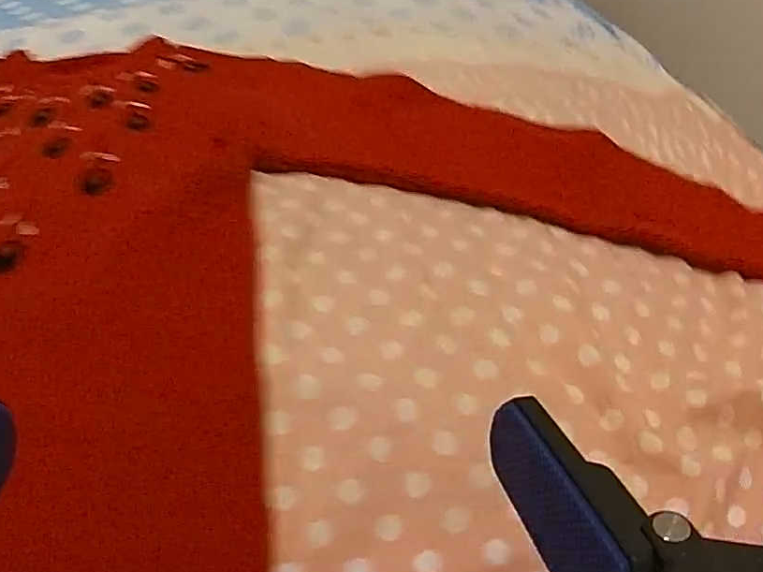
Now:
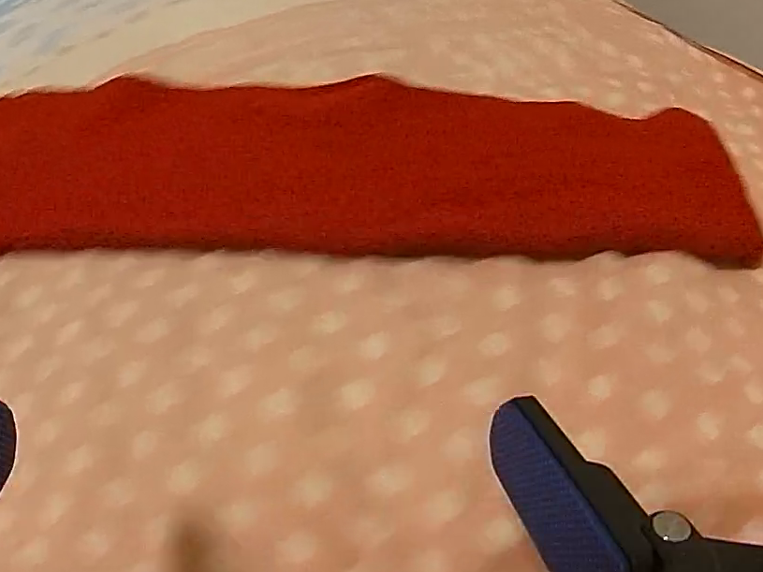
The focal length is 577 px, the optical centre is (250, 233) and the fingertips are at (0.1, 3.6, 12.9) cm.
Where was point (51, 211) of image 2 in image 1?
[350, 150]
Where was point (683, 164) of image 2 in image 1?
out of view
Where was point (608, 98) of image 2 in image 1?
[734, 190]
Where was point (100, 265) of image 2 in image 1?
[398, 198]
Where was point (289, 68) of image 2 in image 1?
[520, 107]
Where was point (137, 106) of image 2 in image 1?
[409, 99]
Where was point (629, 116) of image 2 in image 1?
[748, 205]
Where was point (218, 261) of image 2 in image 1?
[497, 216]
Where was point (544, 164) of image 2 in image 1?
[698, 215]
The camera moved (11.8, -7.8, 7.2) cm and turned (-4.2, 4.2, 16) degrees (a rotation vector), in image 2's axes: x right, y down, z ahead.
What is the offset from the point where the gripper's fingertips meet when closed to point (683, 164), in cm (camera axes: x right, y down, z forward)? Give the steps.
Match in image 1: out of view, so can't triangulate
Depth by eye ≈ 20.9 cm
Right of the camera ≈ 19.9 cm
Down from the camera ≈ -3.2 cm
Offset = (right, down, depth) - fingertips = (19.9, -3.2, 20.9) - (0.1, 3.6, 12.9) = (19.8, -6.8, 8.0) cm
Between the fingers? no
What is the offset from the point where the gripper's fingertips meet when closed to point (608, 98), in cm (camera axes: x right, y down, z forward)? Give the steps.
Match in image 1: (734, 190)
Lens distortion: too large to triangulate
Depth by eye ≈ 26.9 cm
Right of the camera ≈ 19.9 cm
Down from the camera ≈ -7.5 cm
Offset = (right, down, depth) - fingertips = (19.9, -7.5, 26.9) - (0.1, 3.6, 12.9) = (19.8, -11.1, 14.0) cm
Between the fingers? no
